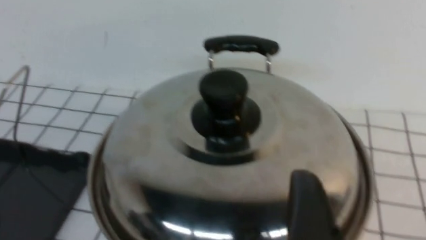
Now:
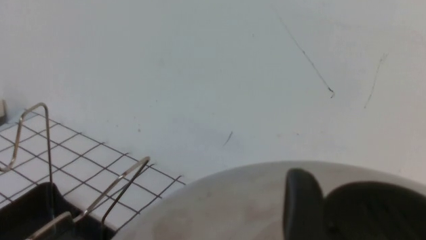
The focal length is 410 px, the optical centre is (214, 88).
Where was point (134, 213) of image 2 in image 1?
[43, 127]
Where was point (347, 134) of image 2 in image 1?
[197, 1]
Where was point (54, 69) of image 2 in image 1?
out of view
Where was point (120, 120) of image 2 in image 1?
[0, 54]
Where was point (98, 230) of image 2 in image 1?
[13, 147]
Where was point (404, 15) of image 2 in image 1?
out of view
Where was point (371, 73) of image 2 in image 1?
out of view
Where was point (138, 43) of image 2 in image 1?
out of view
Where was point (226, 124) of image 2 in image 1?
[98, 25]
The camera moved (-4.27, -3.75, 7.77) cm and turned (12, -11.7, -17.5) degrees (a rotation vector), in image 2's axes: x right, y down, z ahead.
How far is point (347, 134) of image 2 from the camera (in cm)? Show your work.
Match in image 1: (197, 1)
Lens distortion: small
Corrected for the turn = (197, 1) rotated by (-12, 11.7, 17.5) degrees = (294, 98)
Shift in x = 294 - 347 = -53 px
Pixels from centre = 294 - 214 = 80 px
Depth = (focal length * move right - pixels from centre * move ahead) / shift = (410 * (-4.27) - 80 * 7.77) / (-53) = (-1750.7 - 621.6) / (-53) = -2372.3 / (-53) = 44.8 cm
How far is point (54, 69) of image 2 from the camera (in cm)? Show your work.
Match in image 1: out of view, so can't triangulate
Depth ≈ 66.5 cm
